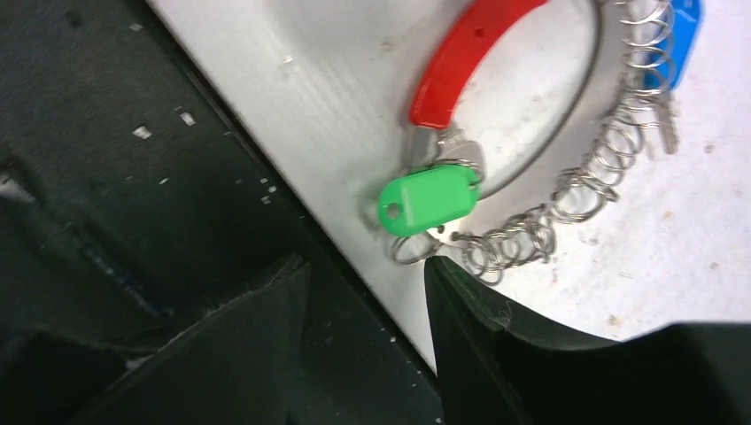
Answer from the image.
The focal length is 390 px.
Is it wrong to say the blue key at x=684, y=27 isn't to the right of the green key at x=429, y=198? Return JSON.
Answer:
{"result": "yes"}
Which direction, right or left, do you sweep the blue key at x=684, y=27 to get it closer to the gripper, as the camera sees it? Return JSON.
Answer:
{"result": "left"}
